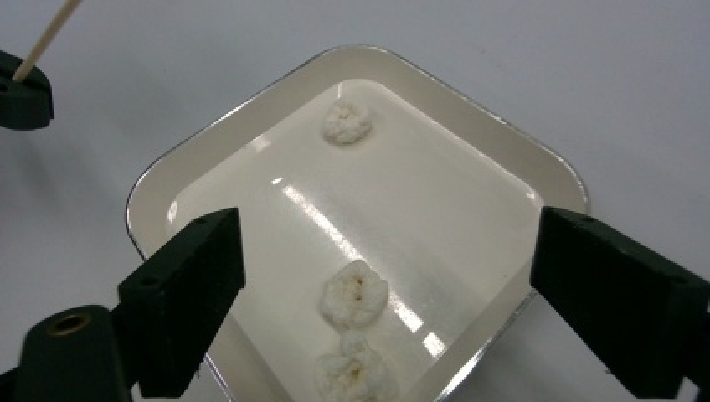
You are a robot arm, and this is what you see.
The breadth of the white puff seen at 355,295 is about 2.3 centimeters.
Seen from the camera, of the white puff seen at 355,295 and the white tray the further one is the white tray.
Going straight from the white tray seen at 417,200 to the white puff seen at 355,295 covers 5.2 centimeters.
